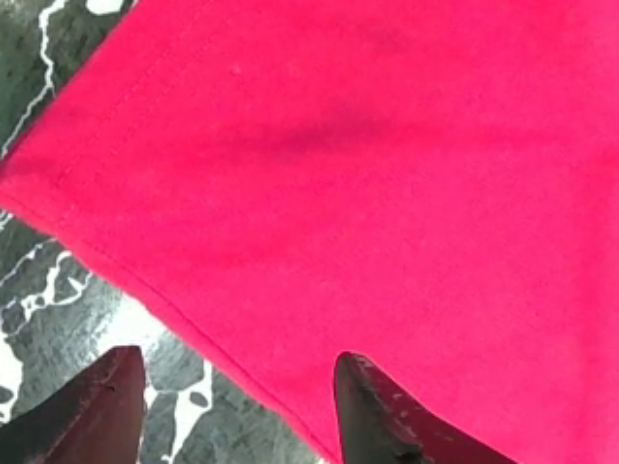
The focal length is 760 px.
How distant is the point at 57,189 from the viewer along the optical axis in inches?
7.97

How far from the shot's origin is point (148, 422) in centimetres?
23.3

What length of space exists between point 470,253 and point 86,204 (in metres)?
0.114

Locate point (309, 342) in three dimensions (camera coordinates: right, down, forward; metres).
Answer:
(0.000, 0.034, 0.231)

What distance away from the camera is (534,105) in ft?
0.729

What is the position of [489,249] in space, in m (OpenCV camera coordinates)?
(0.054, 0.006, 0.234)

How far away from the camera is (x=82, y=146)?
20.2 cm

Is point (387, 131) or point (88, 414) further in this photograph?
point (387, 131)

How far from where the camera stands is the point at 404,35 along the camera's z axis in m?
0.212

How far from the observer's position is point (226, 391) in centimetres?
23.5

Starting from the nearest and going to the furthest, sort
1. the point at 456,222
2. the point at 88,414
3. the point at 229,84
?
the point at 88,414 → the point at 229,84 → the point at 456,222

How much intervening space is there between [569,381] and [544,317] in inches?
1.01

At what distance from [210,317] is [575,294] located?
11.4 cm

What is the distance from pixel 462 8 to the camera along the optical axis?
0.212 m

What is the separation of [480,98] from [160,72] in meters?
0.090

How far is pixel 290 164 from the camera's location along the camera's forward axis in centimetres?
21.6

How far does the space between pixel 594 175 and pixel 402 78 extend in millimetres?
66

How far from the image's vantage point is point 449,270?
9.19 inches

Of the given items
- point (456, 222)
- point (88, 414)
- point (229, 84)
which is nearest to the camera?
point (88, 414)

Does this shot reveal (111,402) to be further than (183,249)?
No

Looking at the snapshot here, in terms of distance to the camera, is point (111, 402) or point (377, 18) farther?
point (377, 18)

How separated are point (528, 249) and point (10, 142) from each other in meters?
0.155

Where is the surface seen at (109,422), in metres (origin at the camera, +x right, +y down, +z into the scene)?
(-0.031, 0.030, 0.115)
